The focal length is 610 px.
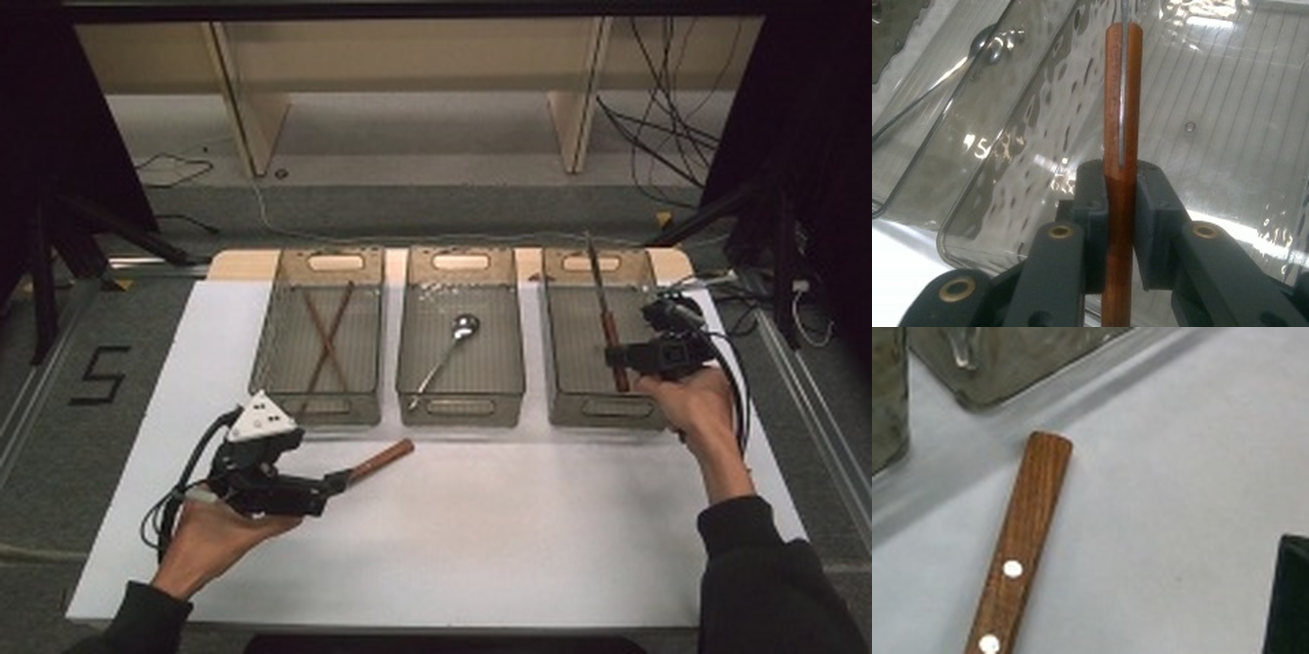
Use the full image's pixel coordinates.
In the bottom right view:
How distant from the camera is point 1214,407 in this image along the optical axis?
0.878 feet

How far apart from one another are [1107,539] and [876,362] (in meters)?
0.099

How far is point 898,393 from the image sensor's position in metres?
0.191

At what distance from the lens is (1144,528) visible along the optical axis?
225 millimetres

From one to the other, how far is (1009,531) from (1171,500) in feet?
0.221

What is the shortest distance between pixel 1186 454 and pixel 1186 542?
4.0 cm

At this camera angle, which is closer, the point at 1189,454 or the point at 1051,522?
the point at 1051,522

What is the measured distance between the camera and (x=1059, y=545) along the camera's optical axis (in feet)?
0.699

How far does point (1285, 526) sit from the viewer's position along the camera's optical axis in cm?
23.9

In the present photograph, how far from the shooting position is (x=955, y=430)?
9.15 inches

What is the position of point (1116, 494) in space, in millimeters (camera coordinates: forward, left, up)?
(231, -9, -2)

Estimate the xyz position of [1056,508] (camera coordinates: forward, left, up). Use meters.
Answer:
(0.222, 0.013, -0.007)

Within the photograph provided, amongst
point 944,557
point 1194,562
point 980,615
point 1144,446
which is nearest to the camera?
point 980,615

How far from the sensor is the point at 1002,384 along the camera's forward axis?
23.2 centimetres

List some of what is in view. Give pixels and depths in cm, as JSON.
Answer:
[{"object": "white bench", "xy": [1270, 412], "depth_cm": 27.2}]

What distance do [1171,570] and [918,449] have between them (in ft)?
0.334

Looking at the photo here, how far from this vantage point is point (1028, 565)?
19.3cm

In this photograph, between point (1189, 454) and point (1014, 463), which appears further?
point (1189, 454)
